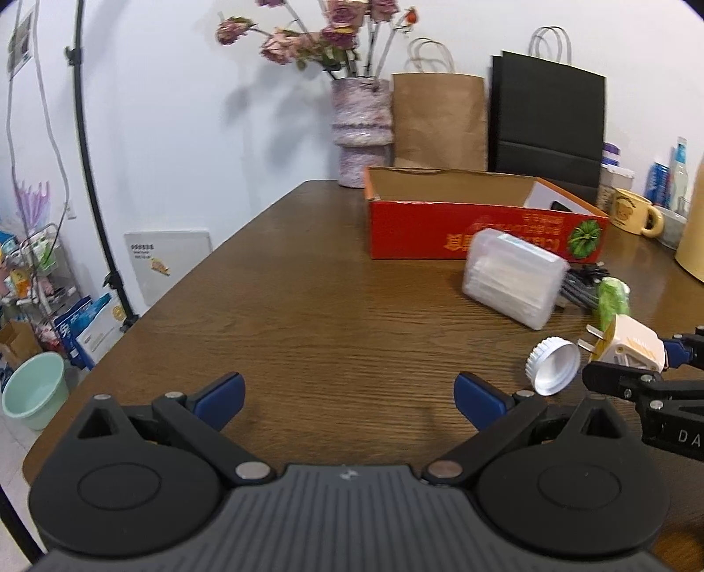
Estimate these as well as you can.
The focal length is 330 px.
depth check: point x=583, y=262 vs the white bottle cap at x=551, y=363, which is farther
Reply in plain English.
I'd go with point x=583, y=262.
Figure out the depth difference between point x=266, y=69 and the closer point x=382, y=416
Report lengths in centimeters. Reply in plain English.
Depth difference is 48.7 cm.
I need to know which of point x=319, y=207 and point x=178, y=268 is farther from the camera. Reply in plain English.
Point x=178, y=268 is the more distant one.
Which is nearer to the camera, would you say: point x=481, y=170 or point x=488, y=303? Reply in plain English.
Point x=488, y=303 is in front.
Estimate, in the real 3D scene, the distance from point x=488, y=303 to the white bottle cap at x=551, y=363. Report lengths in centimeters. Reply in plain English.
Somewhere around 10.1 cm.
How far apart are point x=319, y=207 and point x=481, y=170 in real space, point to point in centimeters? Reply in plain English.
Straight line: 37.4 cm.
